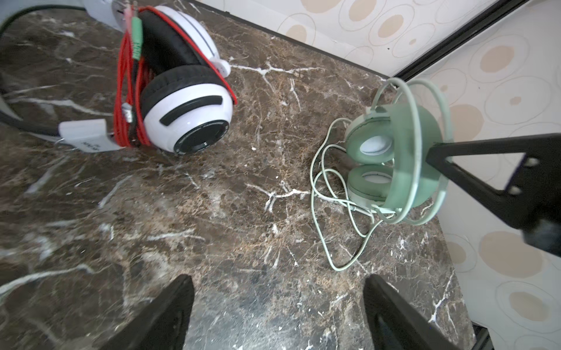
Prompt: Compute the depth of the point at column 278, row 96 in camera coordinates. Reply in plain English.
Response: The estimated depth of the point at column 278, row 96 from the camera is 14.5 inches.

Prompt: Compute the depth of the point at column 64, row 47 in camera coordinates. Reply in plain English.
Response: The estimated depth of the point at column 64, row 47 from the camera is 8.8 inches.

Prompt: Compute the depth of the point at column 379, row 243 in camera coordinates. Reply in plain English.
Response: The estimated depth of the point at column 379, row 243 from the camera is 15.8 inches.

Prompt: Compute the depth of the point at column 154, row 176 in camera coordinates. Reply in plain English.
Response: The estimated depth of the point at column 154, row 176 from the camera is 9.3 inches.

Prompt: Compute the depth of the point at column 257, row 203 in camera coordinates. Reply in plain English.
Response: The estimated depth of the point at column 257, row 203 from the camera is 11.5 inches.

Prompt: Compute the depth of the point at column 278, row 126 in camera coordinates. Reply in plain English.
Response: The estimated depth of the point at column 278, row 126 from the camera is 13.8 inches.

